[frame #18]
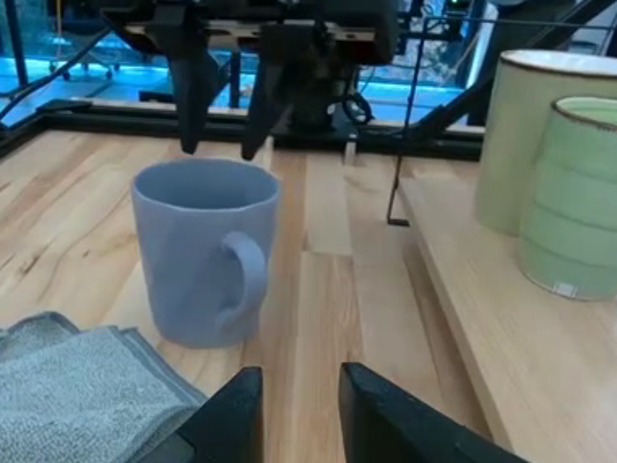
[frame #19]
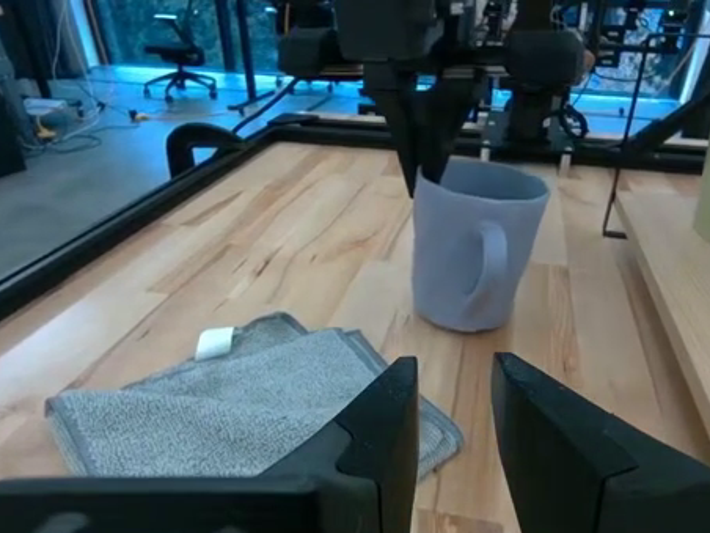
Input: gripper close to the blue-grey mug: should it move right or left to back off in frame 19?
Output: left
